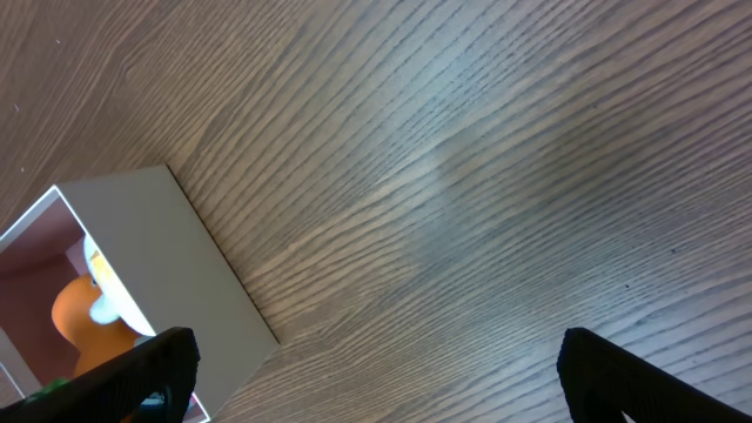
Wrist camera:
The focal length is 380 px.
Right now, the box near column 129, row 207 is 10.2 inches from the gripper tips.
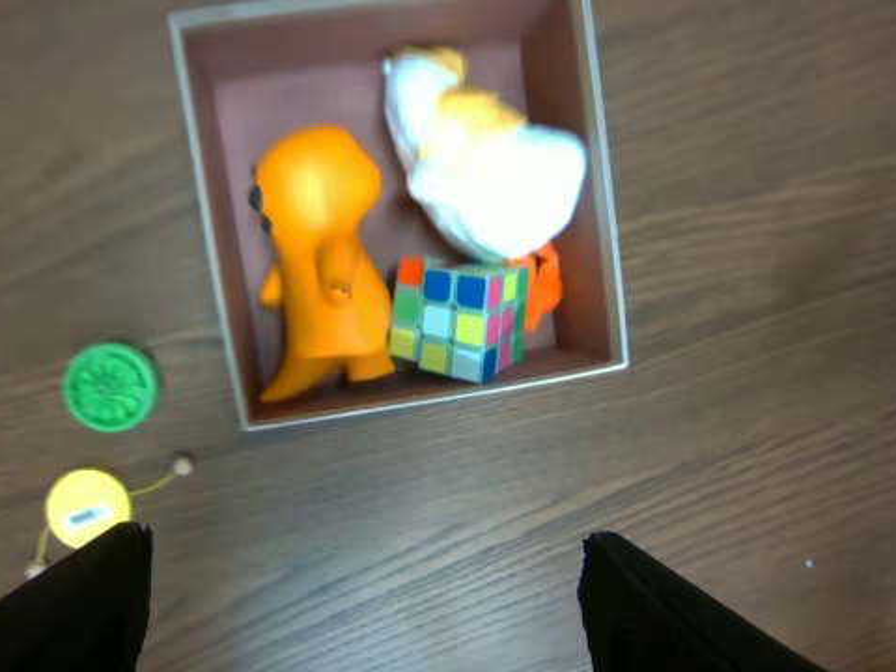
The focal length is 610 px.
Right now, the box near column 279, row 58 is 12.1 inches from the gripper tips.
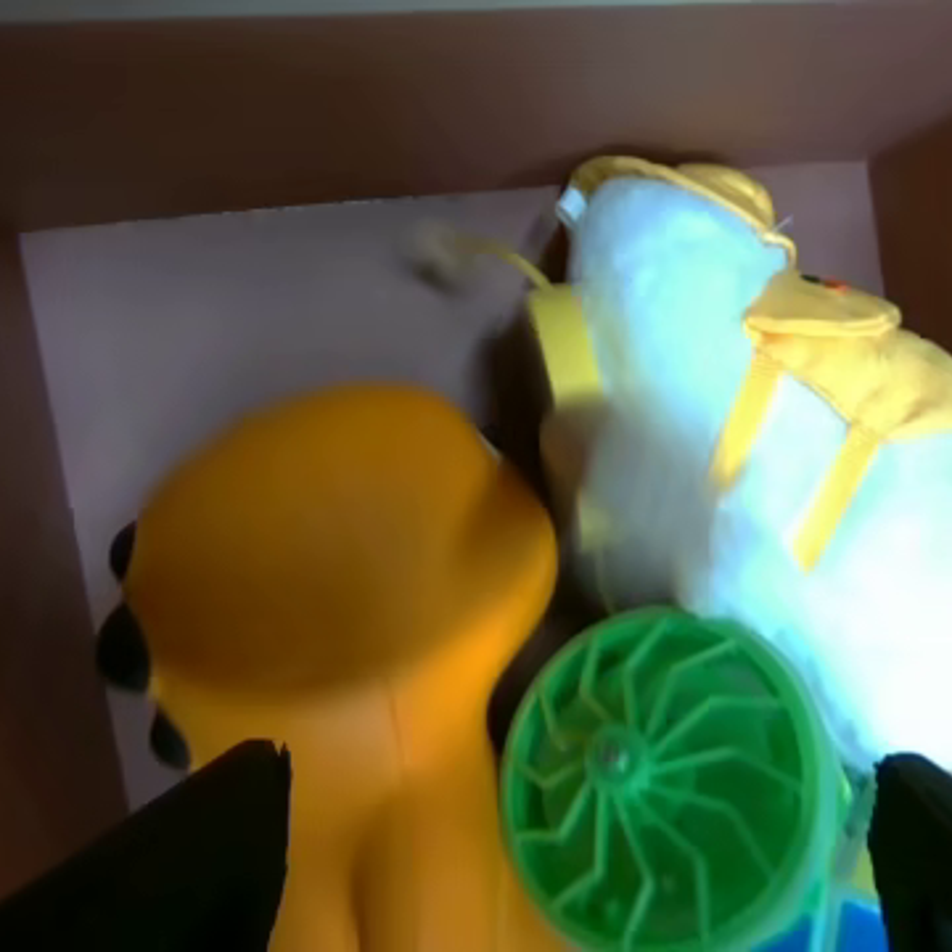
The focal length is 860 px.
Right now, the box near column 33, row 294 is 5.6 inches from the gripper tips.
